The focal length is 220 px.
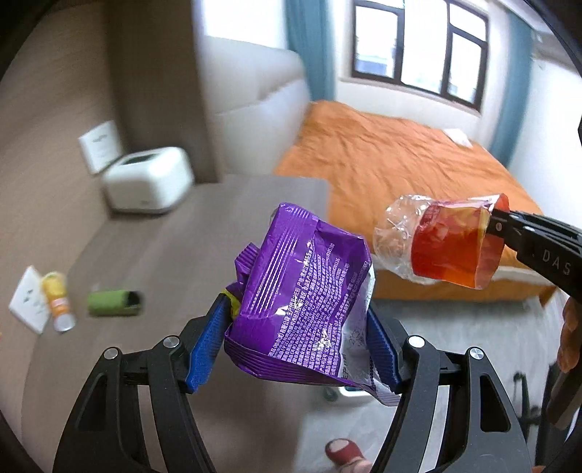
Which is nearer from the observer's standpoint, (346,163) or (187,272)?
(187,272)

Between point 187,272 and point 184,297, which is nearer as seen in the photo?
point 184,297

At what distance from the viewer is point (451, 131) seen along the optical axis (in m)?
1.520

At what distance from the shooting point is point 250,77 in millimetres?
550

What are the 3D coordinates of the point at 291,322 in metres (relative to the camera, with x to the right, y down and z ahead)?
(0.000, 0.032, 0.088)

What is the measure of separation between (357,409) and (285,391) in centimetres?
82.9

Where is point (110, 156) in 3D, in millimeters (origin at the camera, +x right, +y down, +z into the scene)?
(-365, -176, 316)

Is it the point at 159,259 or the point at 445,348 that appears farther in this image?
the point at 445,348

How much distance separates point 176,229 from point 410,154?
1.342m

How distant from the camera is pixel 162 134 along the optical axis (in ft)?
1.104

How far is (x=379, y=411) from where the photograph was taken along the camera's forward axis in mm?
695

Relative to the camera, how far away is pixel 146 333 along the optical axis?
0.201 m

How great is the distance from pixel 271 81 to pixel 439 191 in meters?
0.900

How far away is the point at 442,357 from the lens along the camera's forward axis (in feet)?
0.207

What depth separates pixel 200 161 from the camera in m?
0.377

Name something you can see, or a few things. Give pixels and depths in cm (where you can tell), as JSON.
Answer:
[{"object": "crumpled purple snack bag", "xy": [302, 306], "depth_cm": 9.1}, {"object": "white ribbed box", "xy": [149, 180], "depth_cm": 29.4}, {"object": "green tube", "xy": [115, 304], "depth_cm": 19.9}, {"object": "desk", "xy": [175, 247], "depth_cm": 29.2}, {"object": "yellow bottle", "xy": [58, 306]}]

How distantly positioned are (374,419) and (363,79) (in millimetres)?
2660

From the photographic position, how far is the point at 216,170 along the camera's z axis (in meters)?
0.390
